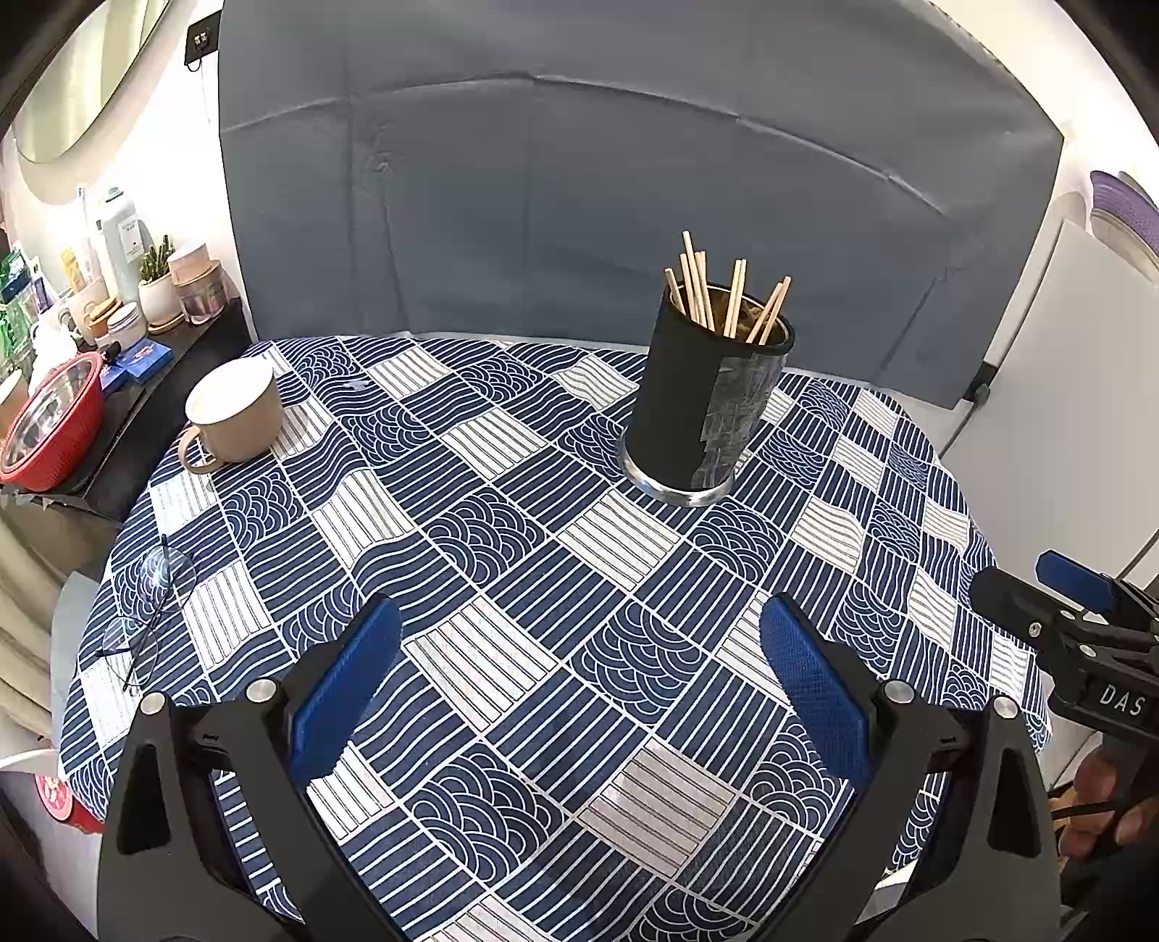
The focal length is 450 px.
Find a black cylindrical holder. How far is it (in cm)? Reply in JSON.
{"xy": [706, 387], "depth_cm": 30.4}
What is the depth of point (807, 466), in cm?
45.0
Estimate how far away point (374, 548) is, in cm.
31.2
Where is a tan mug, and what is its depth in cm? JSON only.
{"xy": [235, 406], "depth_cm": 30.6}
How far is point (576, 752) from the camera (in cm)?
23.5
